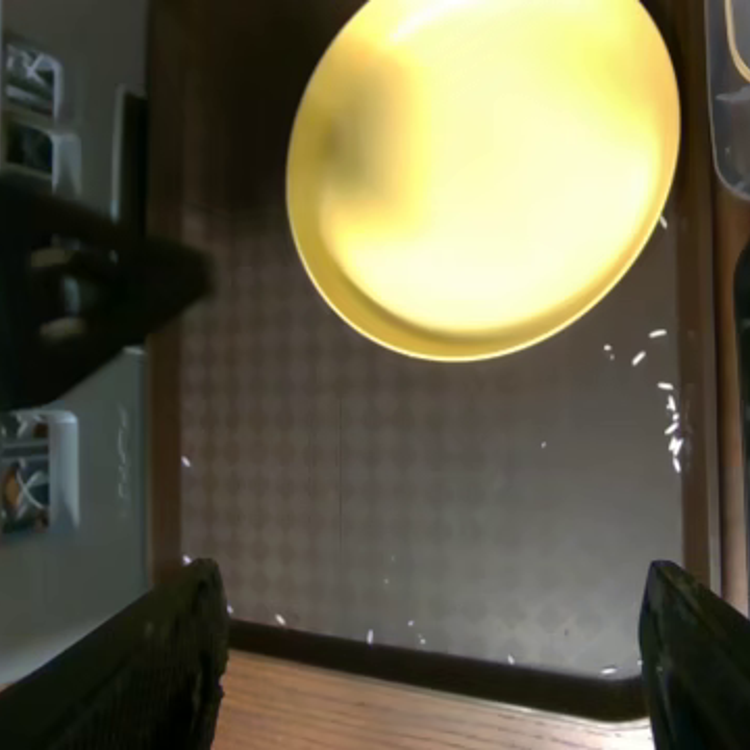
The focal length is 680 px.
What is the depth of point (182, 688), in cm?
8.6
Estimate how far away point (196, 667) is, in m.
0.092
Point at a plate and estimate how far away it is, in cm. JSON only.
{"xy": [488, 123], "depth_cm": 31.5}
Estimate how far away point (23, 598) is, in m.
0.326
